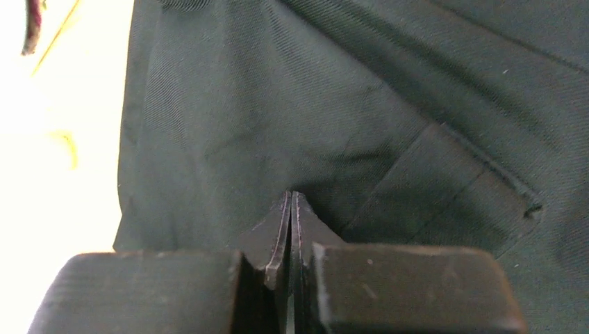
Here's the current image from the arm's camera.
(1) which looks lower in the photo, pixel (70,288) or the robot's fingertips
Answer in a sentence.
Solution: In the photo, pixel (70,288) appears lower than the robot's fingertips.
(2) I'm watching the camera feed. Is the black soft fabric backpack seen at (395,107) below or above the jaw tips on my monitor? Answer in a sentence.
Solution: The black soft fabric backpack seen at (395,107) appears above the jaw tips in the image.
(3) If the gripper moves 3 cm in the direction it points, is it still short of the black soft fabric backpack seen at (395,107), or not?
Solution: no
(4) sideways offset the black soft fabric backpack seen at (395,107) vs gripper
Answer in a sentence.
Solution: The lateral offset of the black soft fabric backpack seen at (395,107) from the gripper fingertips is 4.7 cm to the right.
